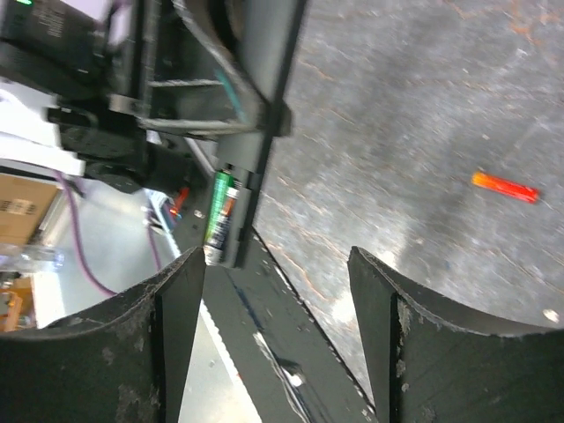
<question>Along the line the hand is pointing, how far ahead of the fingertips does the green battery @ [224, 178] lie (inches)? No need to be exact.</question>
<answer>2 in from the fingertips.</answer>
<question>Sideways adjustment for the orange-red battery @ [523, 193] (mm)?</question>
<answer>Just about 174 mm to the right.</answer>
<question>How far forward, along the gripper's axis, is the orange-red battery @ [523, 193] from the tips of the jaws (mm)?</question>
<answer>Looks like 79 mm.</answer>
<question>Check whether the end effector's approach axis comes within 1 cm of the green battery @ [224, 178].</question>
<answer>Nope.</answer>
